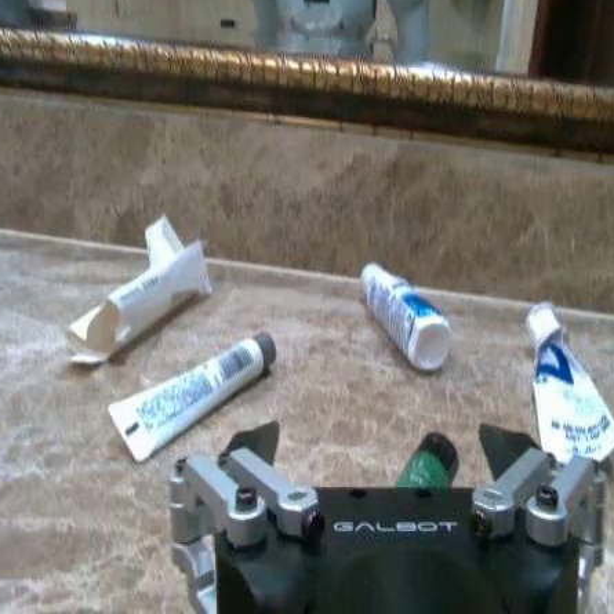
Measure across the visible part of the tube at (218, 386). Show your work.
Actual span: about 11.3 cm
Endpoints: (120, 435), (275, 358)
Span in pixels = sqrt((275 - 120)^2 + (435 - 358)^2) = 173 px
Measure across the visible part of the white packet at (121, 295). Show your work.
Actual span: about 13.3 cm
Endpoints: (66, 331), (201, 245)
Span in pixels = sqrt((201 - 66)^2 + (331 - 245)^2) = 160 px
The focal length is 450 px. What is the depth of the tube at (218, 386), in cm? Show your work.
Distance from the camera = focal length * actual span / span in pixels = 450 * 11.3 / 173 = 29.4 cm
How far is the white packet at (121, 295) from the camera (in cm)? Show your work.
Distance from the camera = focal length * actual span / span in pixels = 450 * 13.3 / 160 = 37.4 cm
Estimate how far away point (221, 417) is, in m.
0.294
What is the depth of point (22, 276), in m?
0.447
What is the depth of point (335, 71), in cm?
45.7
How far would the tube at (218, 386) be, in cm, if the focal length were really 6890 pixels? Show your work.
Distance from the camera = focal length * actual span / span in pixels = 6890 * 11.3 / 173 = 450.0 cm
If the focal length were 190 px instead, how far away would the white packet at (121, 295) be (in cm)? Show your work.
Distance from the camera = focal length * actual span / span in pixels = 190 * 13.3 / 160 = 15.8 cm
